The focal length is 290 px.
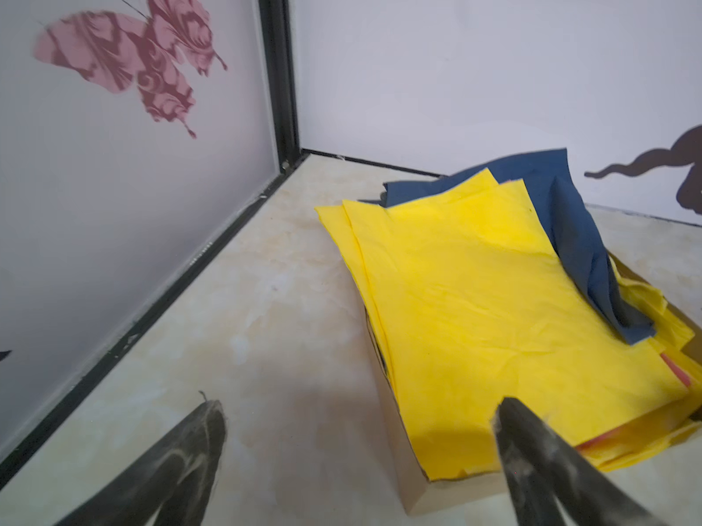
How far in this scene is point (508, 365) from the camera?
19.3cm

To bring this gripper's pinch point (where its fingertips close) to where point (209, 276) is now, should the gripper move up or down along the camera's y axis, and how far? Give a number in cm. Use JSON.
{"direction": "up", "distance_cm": 3.6}

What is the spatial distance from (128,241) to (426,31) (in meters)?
0.415

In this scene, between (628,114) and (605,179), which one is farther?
(605,179)

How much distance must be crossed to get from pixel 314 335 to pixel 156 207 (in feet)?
0.699

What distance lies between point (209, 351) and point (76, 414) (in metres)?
0.082

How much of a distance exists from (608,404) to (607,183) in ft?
1.194

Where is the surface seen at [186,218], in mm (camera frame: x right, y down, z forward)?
(-192, -50, 347)

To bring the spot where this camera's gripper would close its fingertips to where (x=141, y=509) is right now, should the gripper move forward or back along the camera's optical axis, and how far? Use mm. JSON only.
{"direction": "back", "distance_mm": 31}

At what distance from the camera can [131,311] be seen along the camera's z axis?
30.7cm

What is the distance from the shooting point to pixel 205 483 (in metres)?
0.089

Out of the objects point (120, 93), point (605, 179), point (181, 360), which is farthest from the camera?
point (605, 179)

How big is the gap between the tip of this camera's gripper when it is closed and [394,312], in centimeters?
10.9

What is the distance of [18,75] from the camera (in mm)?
187

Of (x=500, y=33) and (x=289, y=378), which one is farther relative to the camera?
(x=500, y=33)

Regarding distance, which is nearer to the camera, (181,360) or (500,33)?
(181,360)

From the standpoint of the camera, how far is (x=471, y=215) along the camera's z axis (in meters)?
0.275

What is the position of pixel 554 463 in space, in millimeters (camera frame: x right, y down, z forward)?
(48, 44, 70)

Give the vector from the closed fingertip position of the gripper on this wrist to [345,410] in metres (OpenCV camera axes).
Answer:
(-0.005, 0.047, 0.109)

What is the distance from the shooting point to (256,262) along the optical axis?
0.299 m

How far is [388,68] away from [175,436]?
0.455 metres

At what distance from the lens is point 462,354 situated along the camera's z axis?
0.195 m

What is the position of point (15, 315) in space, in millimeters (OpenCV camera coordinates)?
(-242, 35, 219)

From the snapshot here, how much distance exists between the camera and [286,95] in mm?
441

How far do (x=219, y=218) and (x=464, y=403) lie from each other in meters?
0.359

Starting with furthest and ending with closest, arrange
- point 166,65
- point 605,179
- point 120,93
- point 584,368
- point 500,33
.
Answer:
point 605,179 > point 500,33 > point 166,65 > point 120,93 > point 584,368

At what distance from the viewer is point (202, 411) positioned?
3.44 inches
